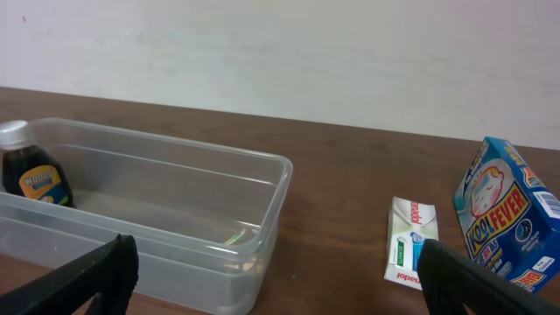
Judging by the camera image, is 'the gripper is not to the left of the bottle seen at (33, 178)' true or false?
true

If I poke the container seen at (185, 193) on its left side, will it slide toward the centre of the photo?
yes

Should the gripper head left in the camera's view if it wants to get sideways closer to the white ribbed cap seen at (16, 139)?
yes

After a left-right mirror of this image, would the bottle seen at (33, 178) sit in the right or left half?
right

